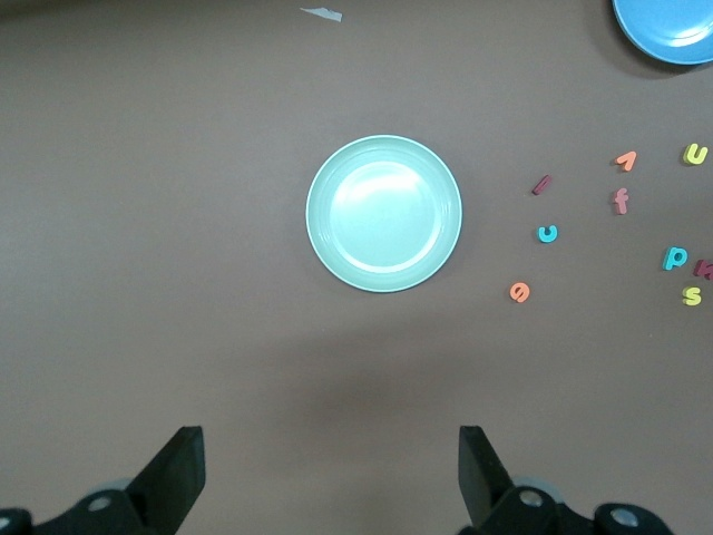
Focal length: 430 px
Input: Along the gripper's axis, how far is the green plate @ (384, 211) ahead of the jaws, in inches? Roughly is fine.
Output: About 16in.
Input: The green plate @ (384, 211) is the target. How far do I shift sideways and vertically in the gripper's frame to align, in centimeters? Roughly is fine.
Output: It's 4cm right and 11cm up in the gripper's frame.
